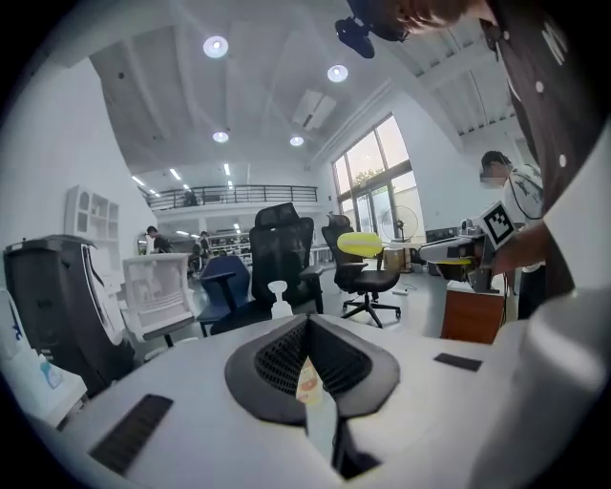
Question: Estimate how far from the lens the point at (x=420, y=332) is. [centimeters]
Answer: 96.0 centimeters.

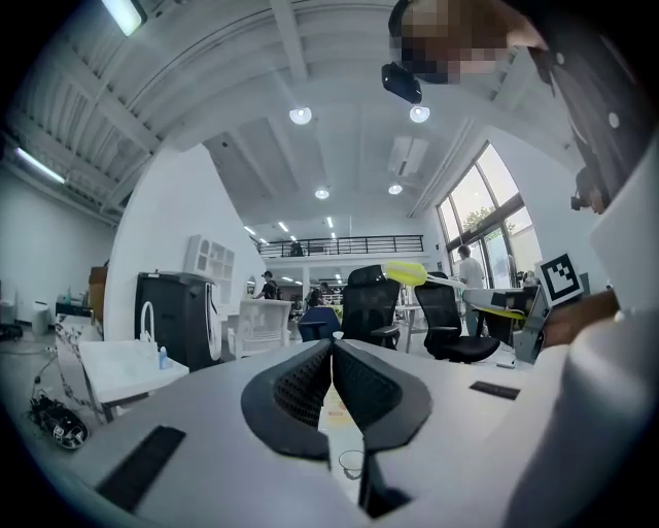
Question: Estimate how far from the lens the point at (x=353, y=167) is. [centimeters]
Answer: 516.4 centimeters.

